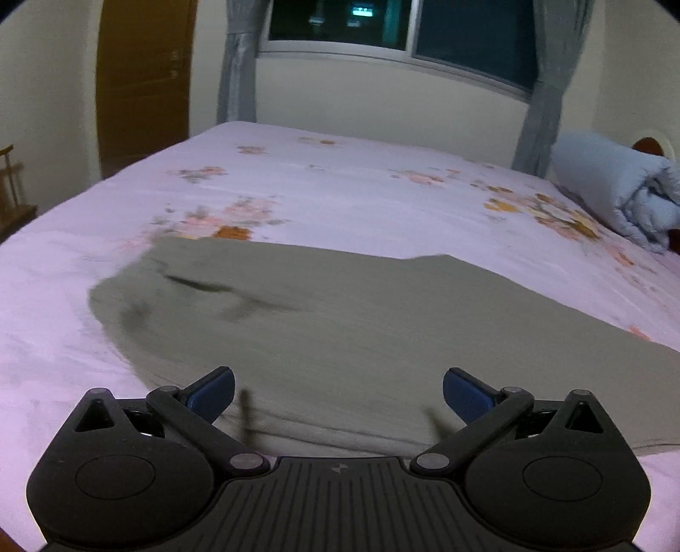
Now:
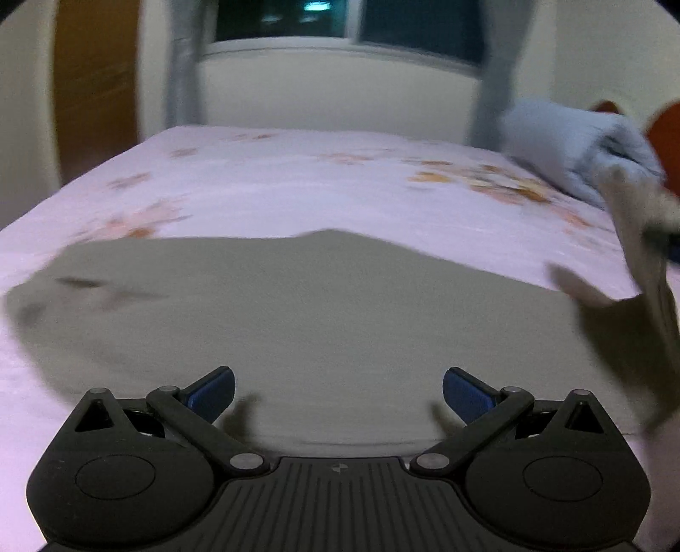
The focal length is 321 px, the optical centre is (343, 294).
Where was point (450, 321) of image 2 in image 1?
[552, 351]
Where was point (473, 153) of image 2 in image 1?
[525, 180]
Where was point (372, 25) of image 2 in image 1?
[427, 40]
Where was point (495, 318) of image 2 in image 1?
[581, 350]
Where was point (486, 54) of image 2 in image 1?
[537, 80]
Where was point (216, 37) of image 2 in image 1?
[270, 35]
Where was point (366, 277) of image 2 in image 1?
[483, 307]
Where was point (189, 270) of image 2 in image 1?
[316, 283]
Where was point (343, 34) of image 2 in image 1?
[401, 46]
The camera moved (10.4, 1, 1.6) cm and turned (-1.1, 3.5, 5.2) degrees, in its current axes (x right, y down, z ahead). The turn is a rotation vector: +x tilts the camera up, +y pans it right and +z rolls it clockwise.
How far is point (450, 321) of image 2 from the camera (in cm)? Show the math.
In image 1: (552, 351)
Lens distortion: too large to triangulate
Depth ≈ 26.2 cm
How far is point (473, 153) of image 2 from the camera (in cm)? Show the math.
In image 1: (525, 180)
Lens distortion: too large to triangulate
Depth ≈ 96.7 cm
